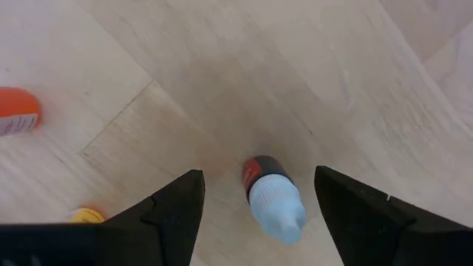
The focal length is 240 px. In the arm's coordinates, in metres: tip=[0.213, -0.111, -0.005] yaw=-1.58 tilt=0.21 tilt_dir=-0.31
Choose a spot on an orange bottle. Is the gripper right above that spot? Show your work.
Orange bottle: pixel (20, 110)
Going straight down, the gripper lands at: (260, 175)
Gap right in the image ≈ -0.096 m
Gap up in the image ≈ 0.030 m
Image right, in the arm's axes = (cos(yaw), sin(yaw)) = (cos(-1.58), sin(-1.58)) = (-0.009, -1.000)
Image up, in the arm's axes = (-sin(yaw), cos(yaw)) = (1.000, -0.009)
Move = gap right * image right + gap up * image up = -0.096 * (-0.009, -1.000) + 0.030 * (1.000, -0.009) = (0.031, 0.096) m
New position = tip + move = (0.213, -0.111) + (0.031, 0.096) = (0.244, -0.015) m
Distance to move = sqrt(0.031^2 + 0.096^2) = 0.101 m
Lined up (within 0.02 m)? 0.101 >= 0.02, so no
